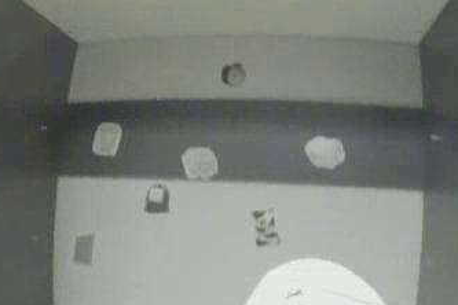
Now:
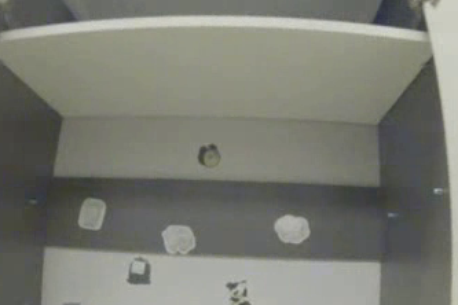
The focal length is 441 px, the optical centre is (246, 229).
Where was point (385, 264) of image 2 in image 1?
[429, 193]
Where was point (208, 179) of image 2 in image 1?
[232, 99]
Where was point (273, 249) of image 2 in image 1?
[303, 174]
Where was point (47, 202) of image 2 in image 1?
[60, 129]
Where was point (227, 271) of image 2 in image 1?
[253, 198]
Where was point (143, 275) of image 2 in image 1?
[161, 203]
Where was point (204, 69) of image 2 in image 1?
out of view
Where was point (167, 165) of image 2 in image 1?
[187, 86]
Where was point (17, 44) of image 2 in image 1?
out of view
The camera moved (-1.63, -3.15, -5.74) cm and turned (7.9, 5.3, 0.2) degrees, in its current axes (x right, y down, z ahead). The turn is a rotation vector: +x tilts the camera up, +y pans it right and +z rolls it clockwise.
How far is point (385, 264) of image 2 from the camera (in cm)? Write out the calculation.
Same point in image 1: (429, 193)
Lens distortion: too large to triangulate
Depth by eye: about 59.3 cm
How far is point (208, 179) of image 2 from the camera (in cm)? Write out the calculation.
Same point in image 1: (232, 99)
Lens distortion: too large to triangulate
Depth by eye: about 64.6 cm
